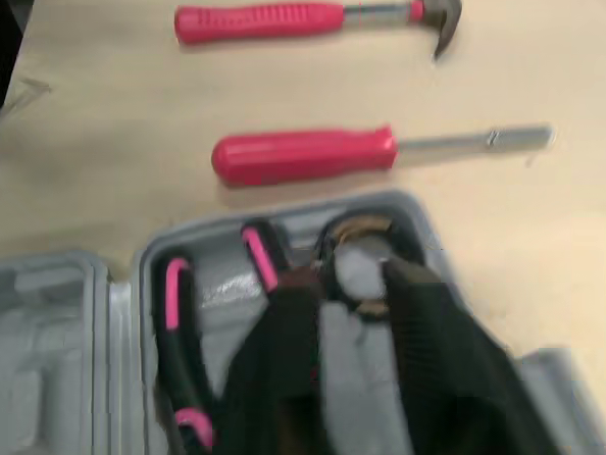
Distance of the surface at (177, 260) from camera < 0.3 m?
yes

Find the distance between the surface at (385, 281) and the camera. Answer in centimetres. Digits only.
9.6

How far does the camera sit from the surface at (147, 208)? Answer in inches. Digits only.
7.9

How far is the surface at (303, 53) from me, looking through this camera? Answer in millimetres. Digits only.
269

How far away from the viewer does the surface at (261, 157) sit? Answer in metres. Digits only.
0.196

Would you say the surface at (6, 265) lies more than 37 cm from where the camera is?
no

